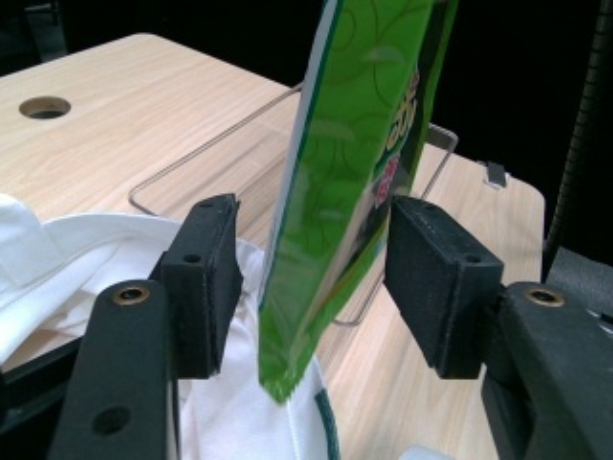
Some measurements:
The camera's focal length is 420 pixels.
range to the packet at pixel 349,144: 0.089 m
extra camera distance the surface at 267,29 compared to the surface at 68,91: 0.694 m
the surface at 407,259 or the surface at 372,420 in front: the surface at 407,259
spatial distance the white bag at pixel 23,259 to the packet at pixel 349,144: 0.171 m
the white bag at pixel 23,259 or the surface at 274,140 farther away: the surface at 274,140
the surface at 198,422 compared to the surface at 251,50, nearer: the surface at 198,422
direct distance the surface at 267,29–the surface at 407,259: 1.197 m
